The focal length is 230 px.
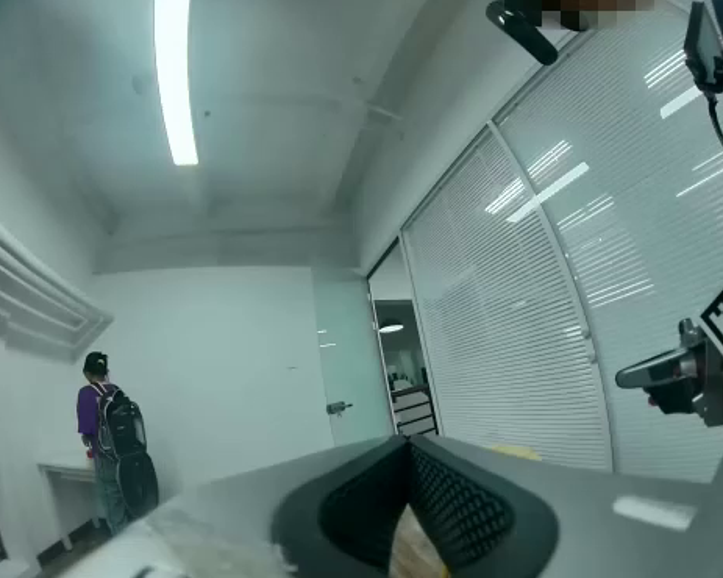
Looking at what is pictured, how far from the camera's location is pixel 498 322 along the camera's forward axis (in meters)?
1.091

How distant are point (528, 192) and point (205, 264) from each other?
111.60 inches

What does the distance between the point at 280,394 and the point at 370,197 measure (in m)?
2.179

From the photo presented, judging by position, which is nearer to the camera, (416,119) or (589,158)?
(589,158)

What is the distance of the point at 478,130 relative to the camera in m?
1.102

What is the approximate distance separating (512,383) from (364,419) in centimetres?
138.5

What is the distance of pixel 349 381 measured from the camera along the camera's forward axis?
6.378 feet

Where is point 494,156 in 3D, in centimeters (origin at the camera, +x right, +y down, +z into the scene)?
(69.5, -74.0, 108.1)

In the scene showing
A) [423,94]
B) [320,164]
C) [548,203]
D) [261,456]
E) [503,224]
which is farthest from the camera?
[320,164]

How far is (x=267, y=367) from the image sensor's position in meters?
2.172

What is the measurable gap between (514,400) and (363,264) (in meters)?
2.033

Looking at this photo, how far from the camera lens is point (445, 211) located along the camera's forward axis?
1462 millimetres

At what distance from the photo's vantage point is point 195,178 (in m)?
1.958

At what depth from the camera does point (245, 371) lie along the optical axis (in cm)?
209.5

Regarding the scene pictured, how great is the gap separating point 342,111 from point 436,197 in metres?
1.185

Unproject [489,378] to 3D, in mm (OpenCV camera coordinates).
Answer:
(707, 498, 1128)

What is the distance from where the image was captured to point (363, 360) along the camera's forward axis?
222.2 cm

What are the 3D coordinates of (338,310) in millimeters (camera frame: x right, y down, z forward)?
(-216, 192, 2154)

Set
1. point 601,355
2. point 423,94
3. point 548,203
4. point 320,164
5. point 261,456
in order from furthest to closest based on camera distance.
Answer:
point 320,164 → point 261,456 → point 423,94 → point 548,203 → point 601,355

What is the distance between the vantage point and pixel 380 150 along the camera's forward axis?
2.215 meters

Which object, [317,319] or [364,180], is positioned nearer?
[317,319]

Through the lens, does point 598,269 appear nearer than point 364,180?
Yes

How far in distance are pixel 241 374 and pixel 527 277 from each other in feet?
7.851
